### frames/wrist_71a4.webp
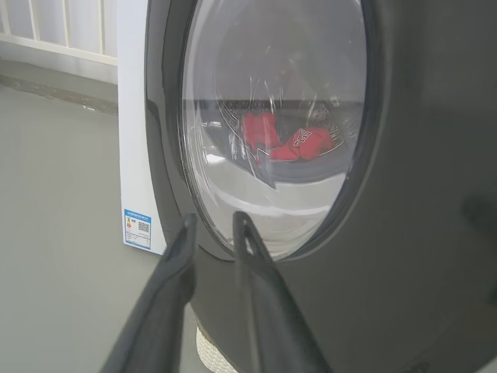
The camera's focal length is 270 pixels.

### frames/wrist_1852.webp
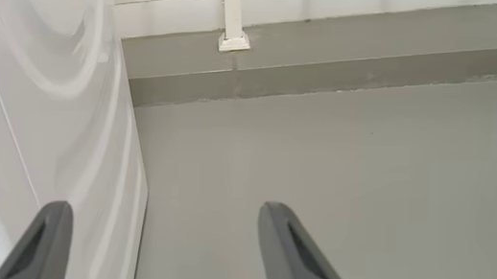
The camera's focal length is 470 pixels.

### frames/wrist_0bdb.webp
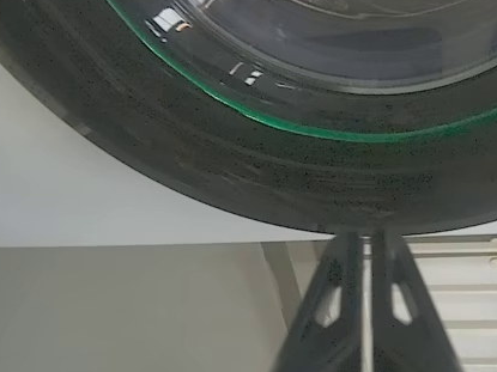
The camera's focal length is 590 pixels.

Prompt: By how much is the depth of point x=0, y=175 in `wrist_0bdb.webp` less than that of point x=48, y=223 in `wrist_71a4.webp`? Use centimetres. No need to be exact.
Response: 19

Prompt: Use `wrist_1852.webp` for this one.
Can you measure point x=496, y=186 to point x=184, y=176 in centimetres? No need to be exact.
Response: 49

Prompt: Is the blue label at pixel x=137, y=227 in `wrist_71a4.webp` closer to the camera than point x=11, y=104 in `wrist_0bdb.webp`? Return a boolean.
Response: false

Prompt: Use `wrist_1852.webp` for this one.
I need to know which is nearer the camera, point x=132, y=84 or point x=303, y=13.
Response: point x=132, y=84

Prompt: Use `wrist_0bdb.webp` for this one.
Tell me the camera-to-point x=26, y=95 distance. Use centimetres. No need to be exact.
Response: 44

